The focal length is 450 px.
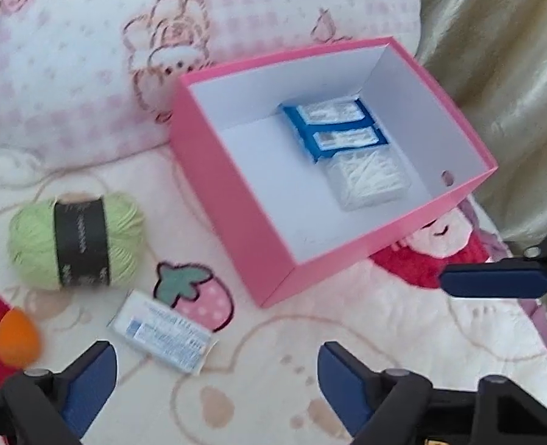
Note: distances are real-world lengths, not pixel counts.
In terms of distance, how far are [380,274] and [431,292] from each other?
0.067m

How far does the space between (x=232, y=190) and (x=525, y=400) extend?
12.46 inches

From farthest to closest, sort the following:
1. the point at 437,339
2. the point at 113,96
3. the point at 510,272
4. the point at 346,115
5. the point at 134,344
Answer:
1. the point at 346,115
2. the point at 437,339
3. the point at 113,96
4. the point at 134,344
5. the point at 510,272

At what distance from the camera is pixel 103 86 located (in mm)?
395

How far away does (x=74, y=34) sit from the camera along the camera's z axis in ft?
1.207

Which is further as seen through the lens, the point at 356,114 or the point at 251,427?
the point at 356,114

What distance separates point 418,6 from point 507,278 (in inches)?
23.19

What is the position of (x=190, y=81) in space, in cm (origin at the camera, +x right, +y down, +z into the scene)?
(-7.4, -13.1, 40.1)

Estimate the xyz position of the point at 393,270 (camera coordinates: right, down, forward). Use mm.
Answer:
(131, 51, 483)

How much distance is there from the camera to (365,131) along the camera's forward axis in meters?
0.547

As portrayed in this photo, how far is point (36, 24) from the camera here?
1.146 feet

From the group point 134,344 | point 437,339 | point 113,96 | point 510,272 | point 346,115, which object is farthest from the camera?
point 346,115

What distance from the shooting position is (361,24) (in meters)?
0.560

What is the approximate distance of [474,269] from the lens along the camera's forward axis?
197mm

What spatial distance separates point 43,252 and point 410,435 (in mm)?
319

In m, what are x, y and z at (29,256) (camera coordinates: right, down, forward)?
(-0.190, 0.026, 0.319)

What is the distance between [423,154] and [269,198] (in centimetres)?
21.4

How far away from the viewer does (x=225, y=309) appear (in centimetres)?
41.1

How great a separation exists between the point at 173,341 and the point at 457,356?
0.303 metres

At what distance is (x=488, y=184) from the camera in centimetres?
78.9

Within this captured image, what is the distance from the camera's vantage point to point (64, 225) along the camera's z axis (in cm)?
33.1

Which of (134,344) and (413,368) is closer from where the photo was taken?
(134,344)
